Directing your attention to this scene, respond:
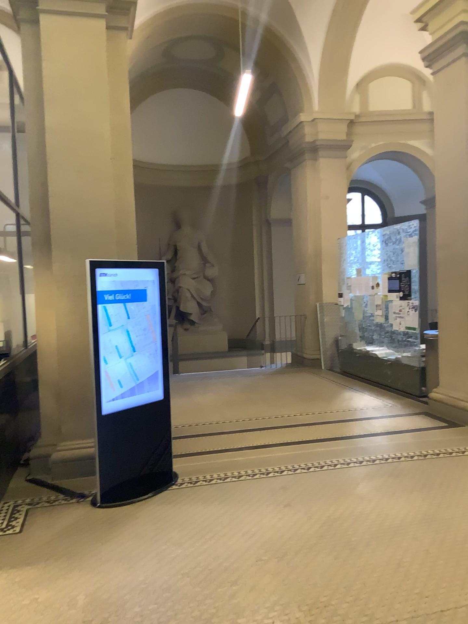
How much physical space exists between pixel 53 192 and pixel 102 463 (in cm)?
228

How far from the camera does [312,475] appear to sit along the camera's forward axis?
4.23 meters

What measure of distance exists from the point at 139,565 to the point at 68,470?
1.66 metres

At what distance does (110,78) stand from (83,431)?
3105mm

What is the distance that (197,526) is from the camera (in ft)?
11.1

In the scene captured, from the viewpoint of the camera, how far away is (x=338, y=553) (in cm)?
298

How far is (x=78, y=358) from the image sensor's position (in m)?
4.43

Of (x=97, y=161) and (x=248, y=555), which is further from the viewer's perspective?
(x=97, y=161)

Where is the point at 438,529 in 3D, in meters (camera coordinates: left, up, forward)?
(-1.29, -1.40, 3.23)

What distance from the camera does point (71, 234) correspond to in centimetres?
442

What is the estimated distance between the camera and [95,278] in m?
3.83

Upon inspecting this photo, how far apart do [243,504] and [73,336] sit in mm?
1982

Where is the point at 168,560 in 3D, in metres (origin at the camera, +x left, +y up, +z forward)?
(0.37, -1.47, 2.97)

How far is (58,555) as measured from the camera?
3076 mm

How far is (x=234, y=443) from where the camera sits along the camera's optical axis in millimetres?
4988

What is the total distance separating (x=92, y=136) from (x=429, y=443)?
4.10 meters

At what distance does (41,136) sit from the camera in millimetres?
4363

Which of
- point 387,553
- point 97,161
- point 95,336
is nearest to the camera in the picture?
point 387,553

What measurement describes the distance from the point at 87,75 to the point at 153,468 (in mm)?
3351

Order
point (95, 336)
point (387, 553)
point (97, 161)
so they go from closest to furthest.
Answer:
point (387, 553)
point (95, 336)
point (97, 161)

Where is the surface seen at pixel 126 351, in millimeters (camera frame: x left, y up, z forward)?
(843, -364, 4090)

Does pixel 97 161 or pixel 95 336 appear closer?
pixel 95 336
